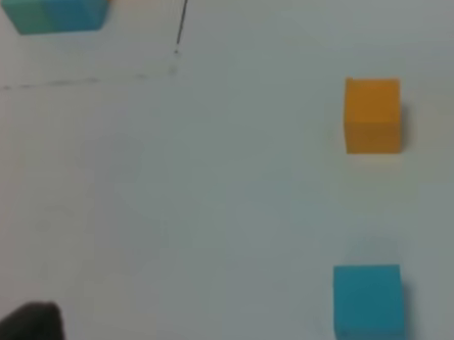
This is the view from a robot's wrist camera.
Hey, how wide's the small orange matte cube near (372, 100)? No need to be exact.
It measures about 35 mm.

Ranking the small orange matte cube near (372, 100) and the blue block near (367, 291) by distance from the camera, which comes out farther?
The farther one is the small orange matte cube.

